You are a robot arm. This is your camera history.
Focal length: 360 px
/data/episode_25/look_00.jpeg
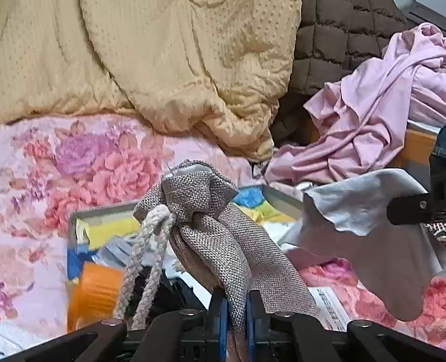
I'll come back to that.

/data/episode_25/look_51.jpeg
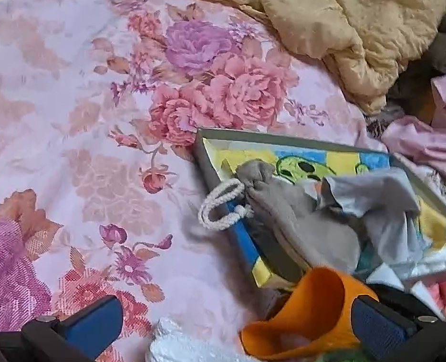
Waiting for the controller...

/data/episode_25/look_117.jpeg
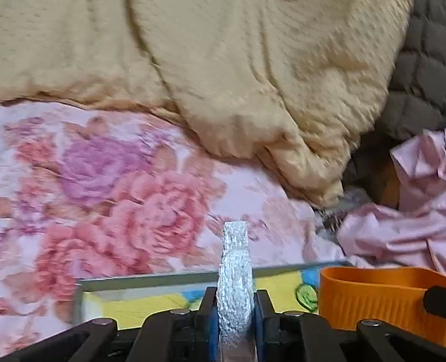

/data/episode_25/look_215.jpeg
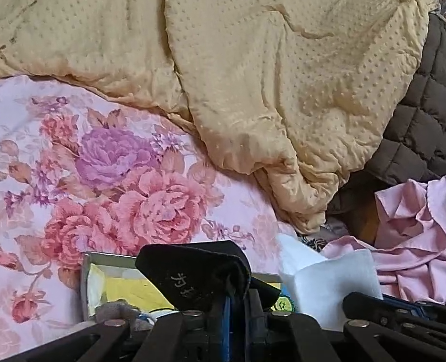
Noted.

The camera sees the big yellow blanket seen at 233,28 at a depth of 0.83 m.
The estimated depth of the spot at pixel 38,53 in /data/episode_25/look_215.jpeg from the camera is 0.53 m.
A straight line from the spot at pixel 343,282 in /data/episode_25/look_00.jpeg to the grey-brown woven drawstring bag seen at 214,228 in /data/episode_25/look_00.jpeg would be 0.28 m long.
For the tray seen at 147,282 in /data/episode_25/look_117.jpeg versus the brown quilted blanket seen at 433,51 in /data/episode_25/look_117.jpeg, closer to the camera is the tray.
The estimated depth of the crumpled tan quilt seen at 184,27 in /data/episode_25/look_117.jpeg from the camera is 0.69 m.
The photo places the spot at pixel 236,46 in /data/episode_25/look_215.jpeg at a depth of 0.82 m.
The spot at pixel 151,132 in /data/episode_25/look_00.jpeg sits 0.78 m from the camera.
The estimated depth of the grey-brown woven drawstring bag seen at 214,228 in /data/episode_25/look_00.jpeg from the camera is 0.15 m.
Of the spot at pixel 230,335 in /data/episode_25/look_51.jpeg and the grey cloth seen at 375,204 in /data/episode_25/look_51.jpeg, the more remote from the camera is the grey cloth seen at 375,204 in /data/episode_25/look_51.jpeg.
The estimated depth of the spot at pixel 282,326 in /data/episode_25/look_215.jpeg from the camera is 0.10 m.
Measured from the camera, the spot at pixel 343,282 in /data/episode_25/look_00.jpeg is 0.38 m away.
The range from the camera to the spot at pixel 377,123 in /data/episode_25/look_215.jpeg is 0.70 m.
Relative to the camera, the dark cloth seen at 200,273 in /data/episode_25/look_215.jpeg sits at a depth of 0.16 m.
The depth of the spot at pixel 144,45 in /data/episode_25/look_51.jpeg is 0.50 m.
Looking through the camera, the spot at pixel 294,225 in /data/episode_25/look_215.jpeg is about 0.72 m away.
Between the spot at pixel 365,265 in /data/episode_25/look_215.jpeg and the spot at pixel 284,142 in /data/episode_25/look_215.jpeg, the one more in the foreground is the spot at pixel 365,265 in /data/episode_25/look_215.jpeg.
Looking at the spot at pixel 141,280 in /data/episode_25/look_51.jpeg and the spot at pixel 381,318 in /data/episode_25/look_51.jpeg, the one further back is the spot at pixel 141,280 in /data/episode_25/look_51.jpeg.
